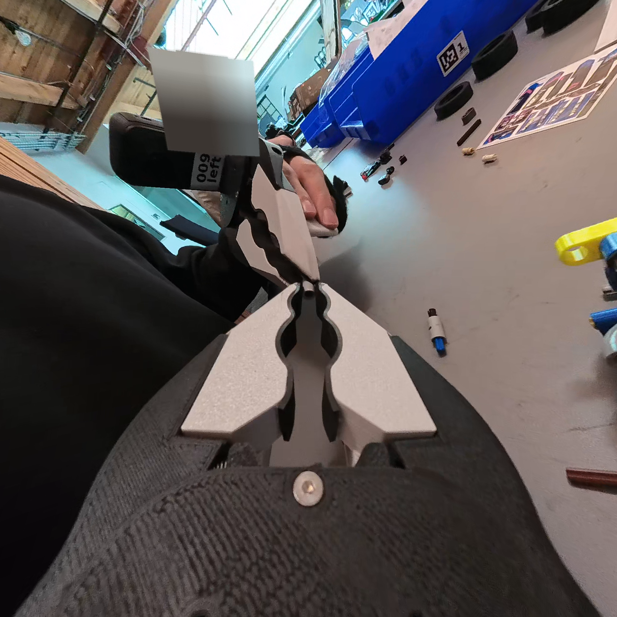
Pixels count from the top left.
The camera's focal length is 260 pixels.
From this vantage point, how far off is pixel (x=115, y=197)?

~3.886 m

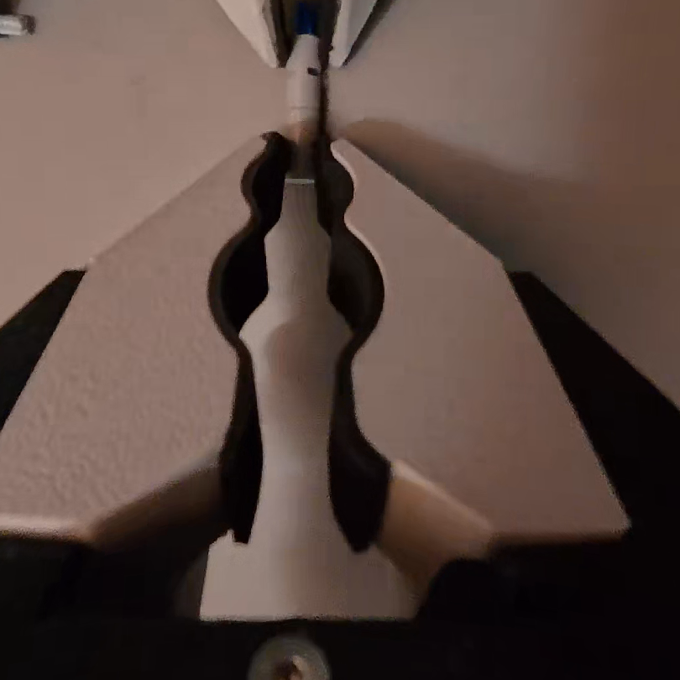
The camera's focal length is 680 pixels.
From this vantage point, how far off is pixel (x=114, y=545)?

~0.067 m

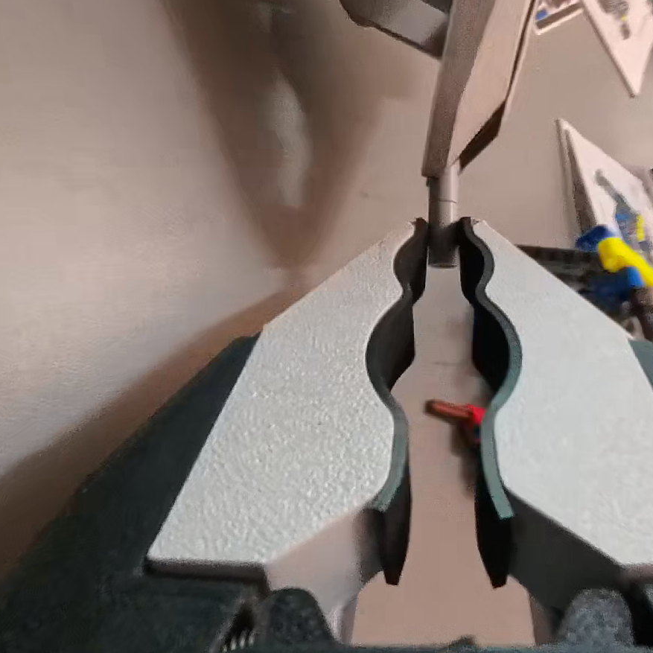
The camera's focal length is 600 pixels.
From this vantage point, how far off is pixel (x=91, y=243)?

~0.144 m

